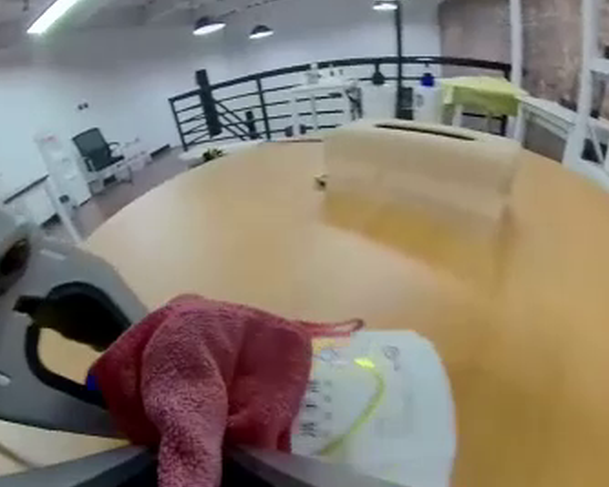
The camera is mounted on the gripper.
**Depth comparison between the surface at (383, 113) and the cloth located at (214, 369): which is farther?**
The surface at (383, 113)

**What's the distance from my viewpoint to the surface at (285, 394)? A rough figure will do.**
10 cm

**The surface at (68, 356) or the surface at (15, 247): which one is nearer the camera?**
The surface at (15, 247)

**The surface at (115, 409) is less than 16 cm from camera, true?**
Yes

**Guess how far the surface at (115, 371) is from the lens. A rough figure will do.**
8 cm

**Can you estimate how far the cloth located at (214, 369) is from the surface at (115, 371)? A rough figure will do.**
4 cm

**I want to know how far the surface at (115, 409) is from the surface at (15, 247). A rough figure will do.**
8 cm

